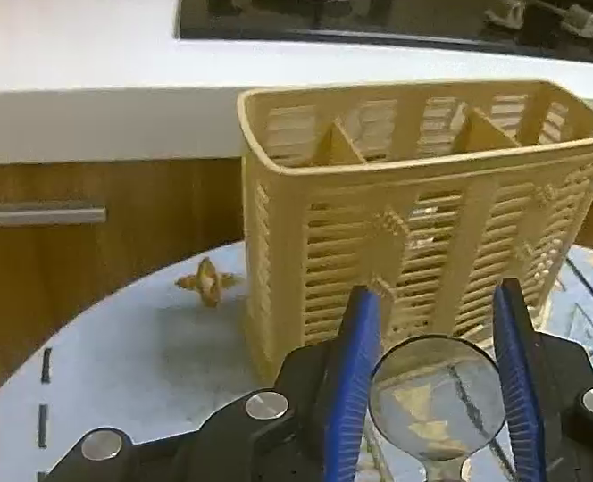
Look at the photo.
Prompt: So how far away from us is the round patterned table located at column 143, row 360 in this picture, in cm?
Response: 29.7

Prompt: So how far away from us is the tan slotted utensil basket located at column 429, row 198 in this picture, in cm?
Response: 21.6

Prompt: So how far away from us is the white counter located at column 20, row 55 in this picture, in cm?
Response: 33.9

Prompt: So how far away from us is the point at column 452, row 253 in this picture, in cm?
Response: 24.2

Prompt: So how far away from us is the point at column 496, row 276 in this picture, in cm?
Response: 26.8

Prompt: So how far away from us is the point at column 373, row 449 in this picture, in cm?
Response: 26.0

